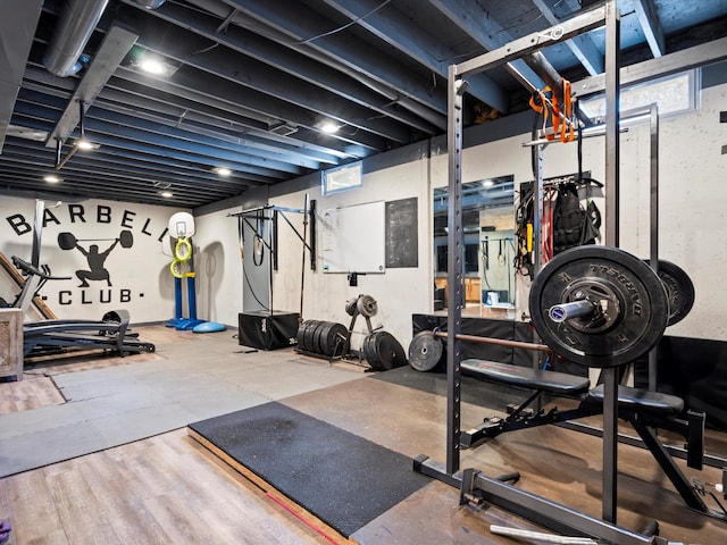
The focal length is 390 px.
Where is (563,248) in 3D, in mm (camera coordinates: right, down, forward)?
(1470, -179, 2832)

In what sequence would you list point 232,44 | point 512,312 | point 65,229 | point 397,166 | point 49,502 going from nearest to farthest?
point 49,502 < point 232,44 < point 512,312 < point 397,166 < point 65,229

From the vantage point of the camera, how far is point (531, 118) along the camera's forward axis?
12.9 feet

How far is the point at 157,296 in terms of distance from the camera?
9.15 metres

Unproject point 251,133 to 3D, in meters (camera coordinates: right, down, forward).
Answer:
(-1.37, -1.71, 4.74)

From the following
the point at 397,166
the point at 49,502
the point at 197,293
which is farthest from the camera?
the point at 197,293

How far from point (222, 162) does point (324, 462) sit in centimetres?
491

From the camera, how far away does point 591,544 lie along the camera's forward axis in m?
1.54

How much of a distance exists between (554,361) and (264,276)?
18.2 feet

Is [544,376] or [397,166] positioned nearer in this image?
[544,376]

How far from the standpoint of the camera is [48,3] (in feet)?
8.13

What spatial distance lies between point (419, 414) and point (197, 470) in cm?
170

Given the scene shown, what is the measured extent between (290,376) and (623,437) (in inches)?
127

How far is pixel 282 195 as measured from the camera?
7066 millimetres

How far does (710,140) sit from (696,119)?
20cm

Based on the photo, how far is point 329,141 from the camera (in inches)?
203

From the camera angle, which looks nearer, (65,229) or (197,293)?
(65,229)

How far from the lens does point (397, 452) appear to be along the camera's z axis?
2.53m

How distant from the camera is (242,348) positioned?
6.33 metres

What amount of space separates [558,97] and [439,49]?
1462 millimetres

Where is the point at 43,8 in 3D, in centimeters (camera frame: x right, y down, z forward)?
(-204, -168, 246)

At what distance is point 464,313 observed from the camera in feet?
15.1

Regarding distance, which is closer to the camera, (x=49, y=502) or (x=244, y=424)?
(x=49, y=502)
